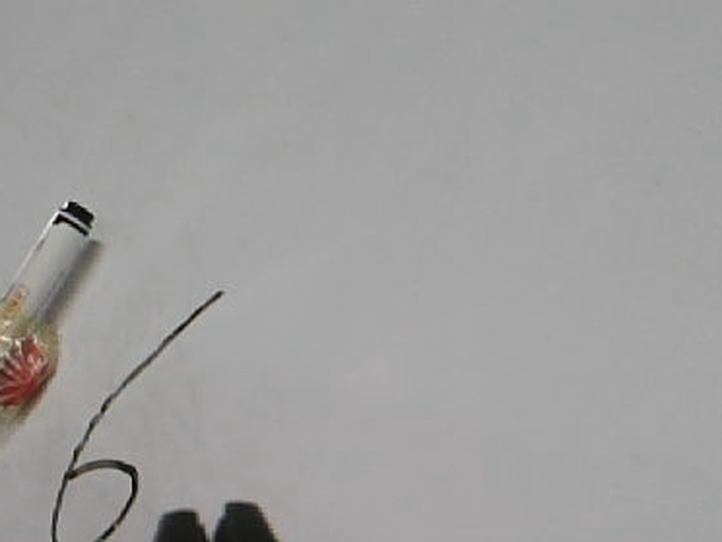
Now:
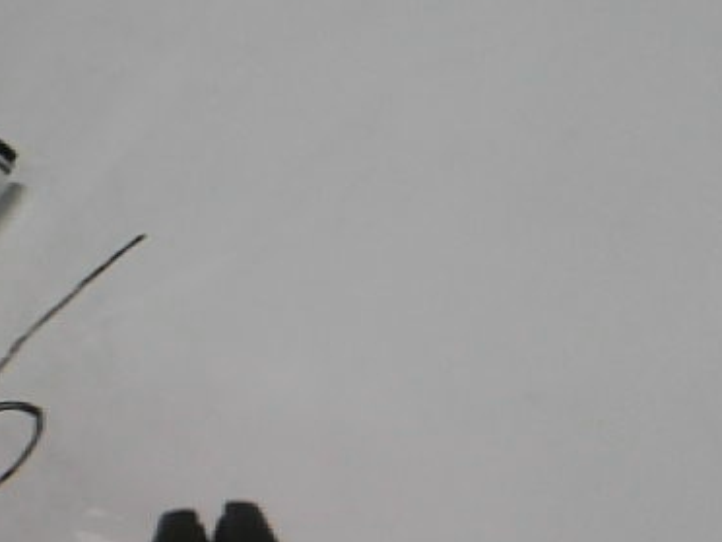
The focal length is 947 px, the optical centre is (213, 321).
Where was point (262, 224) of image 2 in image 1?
[338, 278]
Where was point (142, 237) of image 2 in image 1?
[220, 294]
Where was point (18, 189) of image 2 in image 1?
[97, 246]
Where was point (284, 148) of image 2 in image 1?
[355, 199]
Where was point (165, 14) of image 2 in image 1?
[229, 64]
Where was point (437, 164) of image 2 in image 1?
[511, 213]
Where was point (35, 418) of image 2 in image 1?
[130, 476]
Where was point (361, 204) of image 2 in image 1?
[436, 257]
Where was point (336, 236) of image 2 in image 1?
[413, 289]
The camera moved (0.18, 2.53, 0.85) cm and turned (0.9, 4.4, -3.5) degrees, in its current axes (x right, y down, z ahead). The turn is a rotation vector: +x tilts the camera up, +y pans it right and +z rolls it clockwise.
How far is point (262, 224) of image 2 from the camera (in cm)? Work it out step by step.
Match in image 1: (338, 278)
Lens distortion: small
Without the rotation = (338, 278) rotated by (-0.9, -4.4, 3.5) degrees = (267, 299)
Parallax in y = 299 − 224 = 75 px
Pixels from centre = 299 − 321 = -22 px
Depth = (focal length × move down − pixels from centre × move ahead) / parallax = (947 × 2.53 − (-22) × 0.85) / 75 = (2395.91 − (-18.7)) / 75 = 2414.61 / 75 = 32.2 cm
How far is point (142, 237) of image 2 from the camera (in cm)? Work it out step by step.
Match in image 1: (220, 294)
Lens distortion: small
Without the rotation = (220, 294) rotated by (-0.9, -4.4, 3.5) degrees = (148, 307)
Parallax in y = 307 − 237 = 70 px
Pixels from centre = 307 − 321 = -14 px
Depth = (focal length × move down − pixels from centre × move ahead) / parallax = (947 × 2.53 − (-14) × 0.85) / 70 = (2395.91 − (-11.9)) / 70 = 2407.81 / 70 = 34.4 cm
